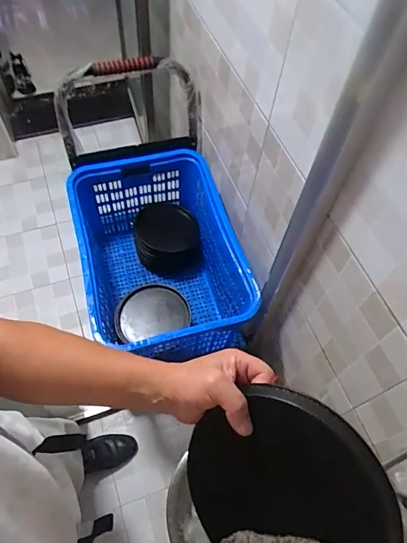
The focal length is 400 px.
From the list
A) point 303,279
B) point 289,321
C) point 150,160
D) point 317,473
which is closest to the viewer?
point 317,473

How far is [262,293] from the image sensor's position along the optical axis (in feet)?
3.69

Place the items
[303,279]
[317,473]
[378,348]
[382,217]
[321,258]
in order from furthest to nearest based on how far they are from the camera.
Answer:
[303,279]
[321,258]
[378,348]
[382,217]
[317,473]

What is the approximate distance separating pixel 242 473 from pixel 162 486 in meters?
0.95

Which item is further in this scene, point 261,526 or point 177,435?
point 177,435

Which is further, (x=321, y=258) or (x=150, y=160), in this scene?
(x=150, y=160)

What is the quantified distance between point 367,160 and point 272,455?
1.525 feet

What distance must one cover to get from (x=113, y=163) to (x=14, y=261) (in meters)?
0.62

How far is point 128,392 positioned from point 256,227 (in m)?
0.83

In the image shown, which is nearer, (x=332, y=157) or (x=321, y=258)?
(x=332, y=157)

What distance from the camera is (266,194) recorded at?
1.09 meters

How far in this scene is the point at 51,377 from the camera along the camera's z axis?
1.476 feet

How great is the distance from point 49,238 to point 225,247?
78.6 centimetres

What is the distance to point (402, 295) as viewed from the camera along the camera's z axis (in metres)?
0.67

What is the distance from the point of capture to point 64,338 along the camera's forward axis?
0.48m

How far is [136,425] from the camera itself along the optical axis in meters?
1.36

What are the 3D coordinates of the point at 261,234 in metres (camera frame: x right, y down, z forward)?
(0.170, -0.107, 1.193)

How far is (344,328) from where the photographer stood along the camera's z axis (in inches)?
33.68

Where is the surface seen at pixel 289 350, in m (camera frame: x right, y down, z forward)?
(0.235, 0.217, 1.103)

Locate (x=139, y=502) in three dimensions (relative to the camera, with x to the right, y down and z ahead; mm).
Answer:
(-195, 704, 1219)

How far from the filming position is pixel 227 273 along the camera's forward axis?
4.185 ft

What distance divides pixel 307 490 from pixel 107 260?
119.0cm

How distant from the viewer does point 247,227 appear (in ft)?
4.06
